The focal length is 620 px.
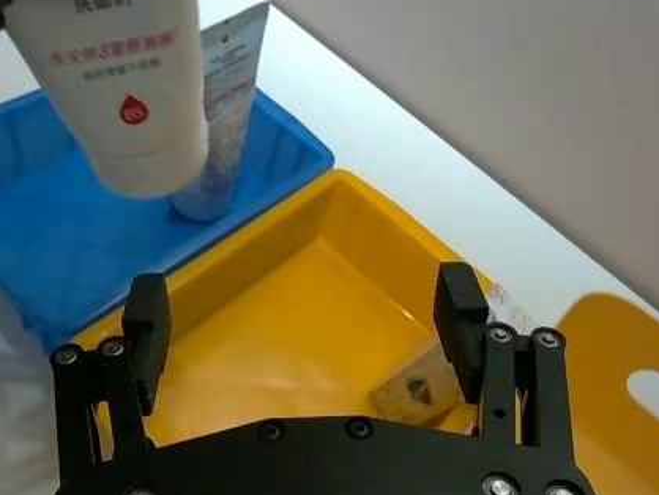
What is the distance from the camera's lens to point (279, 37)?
671 millimetres

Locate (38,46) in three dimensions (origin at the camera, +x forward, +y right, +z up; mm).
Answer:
(156, -77, 53)

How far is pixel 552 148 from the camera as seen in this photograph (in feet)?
1.849

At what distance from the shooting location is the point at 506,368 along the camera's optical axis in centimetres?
15.4

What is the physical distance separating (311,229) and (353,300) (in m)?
0.061

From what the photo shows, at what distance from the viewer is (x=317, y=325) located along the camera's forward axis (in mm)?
446

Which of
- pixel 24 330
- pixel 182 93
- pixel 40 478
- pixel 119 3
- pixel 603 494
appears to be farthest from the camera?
pixel 603 494

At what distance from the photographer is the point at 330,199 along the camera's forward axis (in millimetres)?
457

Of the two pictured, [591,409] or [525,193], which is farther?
[525,193]

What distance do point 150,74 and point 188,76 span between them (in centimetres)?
1.4

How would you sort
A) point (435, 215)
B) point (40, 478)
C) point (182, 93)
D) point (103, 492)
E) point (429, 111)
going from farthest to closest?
1. point (429, 111)
2. point (435, 215)
3. point (40, 478)
4. point (182, 93)
5. point (103, 492)

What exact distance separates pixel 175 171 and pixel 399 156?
402mm

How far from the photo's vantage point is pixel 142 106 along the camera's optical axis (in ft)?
0.591

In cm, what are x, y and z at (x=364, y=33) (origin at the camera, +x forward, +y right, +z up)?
(64.6, 3.7, 22.4)

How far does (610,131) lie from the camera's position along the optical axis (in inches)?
20.41

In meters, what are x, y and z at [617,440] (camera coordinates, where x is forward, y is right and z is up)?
(0.443, 0.196, -0.132)

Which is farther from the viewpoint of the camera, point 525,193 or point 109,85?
point 525,193

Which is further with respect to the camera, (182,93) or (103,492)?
(182,93)

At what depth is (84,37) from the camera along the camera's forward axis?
15.6cm

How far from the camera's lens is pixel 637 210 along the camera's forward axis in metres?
0.538

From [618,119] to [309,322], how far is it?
0.976 ft

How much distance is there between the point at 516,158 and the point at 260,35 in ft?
1.096
